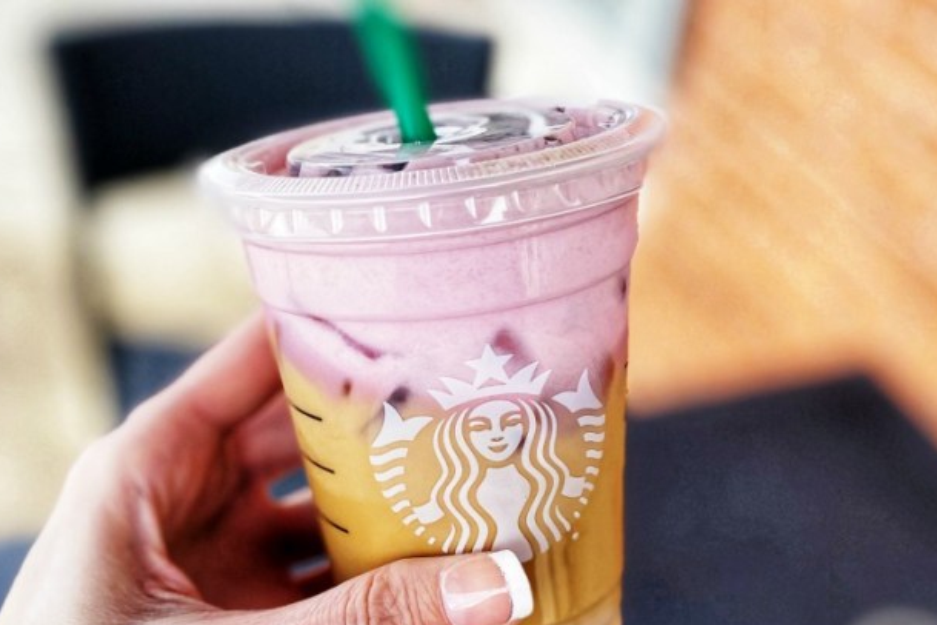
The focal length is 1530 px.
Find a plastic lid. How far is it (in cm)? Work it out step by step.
Pixel: (437, 174)
Opposite edges: (214, 196), (654, 142)
Size in the image = √((654 − 214)² + (196 − 142)²) = 443 px
True size ≈ 9.9 cm
Distance from the camera = focal length × true size / size in the image = 1530 × 9.9 / 443 = 34.2 cm
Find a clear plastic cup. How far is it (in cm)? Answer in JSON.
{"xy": [457, 353], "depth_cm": 34.3}
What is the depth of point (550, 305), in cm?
34.6
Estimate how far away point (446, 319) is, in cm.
34.0
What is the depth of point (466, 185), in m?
0.324
